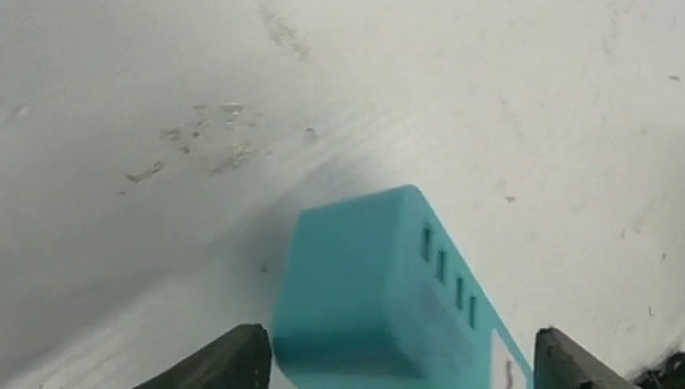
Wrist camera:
please estimate depth for point (30, 289)
(Unit: cm)
15.8

depth from camera for point (216, 197)
(Unit: cm)
18.2

Out of point (103, 177) and point (677, 83), which is closer in?
point (103, 177)

Is point (110, 333) less than 40 centimeters from the camera?
Yes.

How far away does point (28, 124) sit from the point where this was shot (cm)?
15.4

